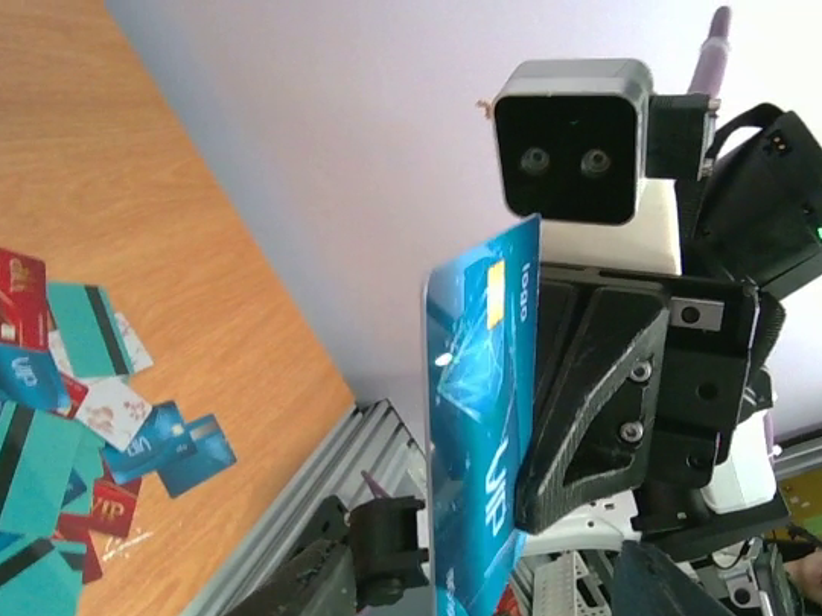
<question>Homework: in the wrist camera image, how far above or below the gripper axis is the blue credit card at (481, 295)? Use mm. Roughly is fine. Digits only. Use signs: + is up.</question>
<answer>+38</answer>
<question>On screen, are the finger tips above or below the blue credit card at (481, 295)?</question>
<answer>below</answer>
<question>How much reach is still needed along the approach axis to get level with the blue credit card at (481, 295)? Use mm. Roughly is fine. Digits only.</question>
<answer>24</answer>
